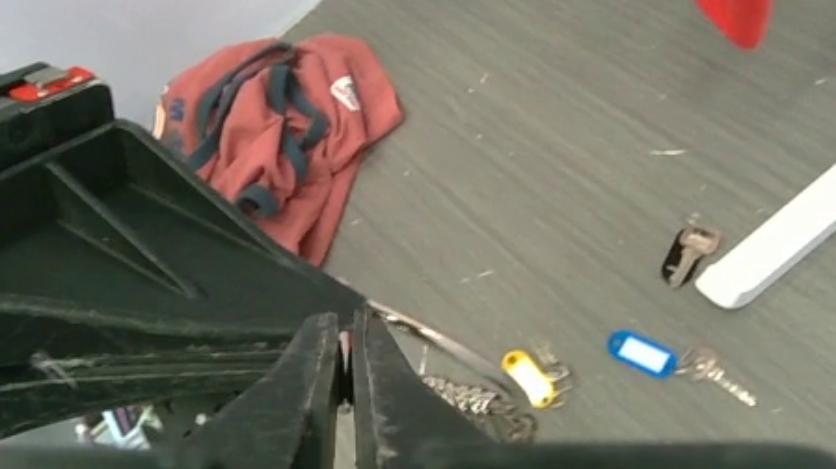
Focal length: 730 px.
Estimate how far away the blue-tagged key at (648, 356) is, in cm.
47.7
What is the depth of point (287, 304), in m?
0.156
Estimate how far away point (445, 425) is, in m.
0.089
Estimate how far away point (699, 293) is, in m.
0.515
